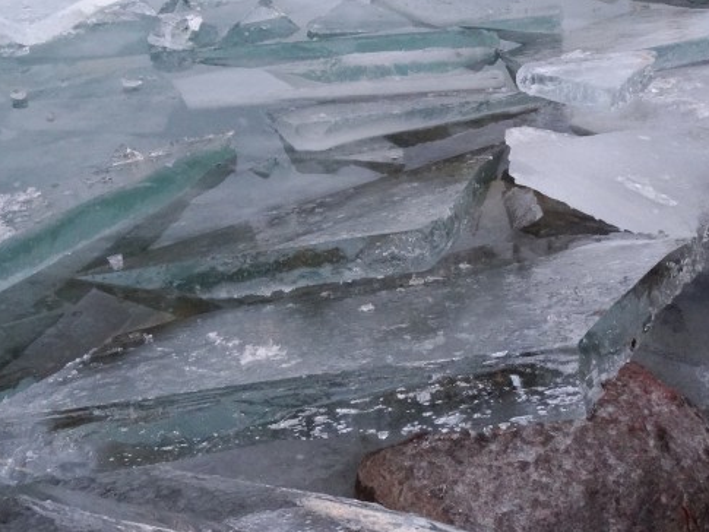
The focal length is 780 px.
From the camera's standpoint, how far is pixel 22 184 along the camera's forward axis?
5.31ft

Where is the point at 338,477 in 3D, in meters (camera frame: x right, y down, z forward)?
(-0.02, 0.28, 1.08)

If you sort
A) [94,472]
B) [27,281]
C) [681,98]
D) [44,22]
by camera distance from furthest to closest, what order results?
[44,22]
[681,98]
[27,281]
[94,472]

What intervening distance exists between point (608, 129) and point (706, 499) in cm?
113

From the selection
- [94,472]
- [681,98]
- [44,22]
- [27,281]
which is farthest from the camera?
[44,22]

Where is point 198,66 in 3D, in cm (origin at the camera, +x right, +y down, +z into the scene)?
(-49, -62, 238)

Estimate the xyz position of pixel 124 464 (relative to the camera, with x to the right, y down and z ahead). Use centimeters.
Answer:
(-30, 26, 105)

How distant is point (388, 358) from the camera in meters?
1.08

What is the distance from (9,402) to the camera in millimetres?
1091

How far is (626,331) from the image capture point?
1155 millimetres

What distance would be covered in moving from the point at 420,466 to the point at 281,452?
0.73 ft

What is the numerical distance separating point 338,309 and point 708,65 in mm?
1647

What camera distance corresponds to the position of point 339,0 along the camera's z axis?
114 inches

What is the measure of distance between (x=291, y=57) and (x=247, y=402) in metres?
1.50

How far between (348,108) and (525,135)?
50cm

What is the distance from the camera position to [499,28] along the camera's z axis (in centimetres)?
246

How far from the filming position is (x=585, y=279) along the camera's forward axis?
123 centimetres

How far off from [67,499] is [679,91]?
178 centimetres

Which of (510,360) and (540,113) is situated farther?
(540,113)

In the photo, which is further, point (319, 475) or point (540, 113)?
point (540, 113)

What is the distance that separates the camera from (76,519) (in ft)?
2.99

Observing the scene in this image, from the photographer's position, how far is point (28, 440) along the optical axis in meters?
1.04
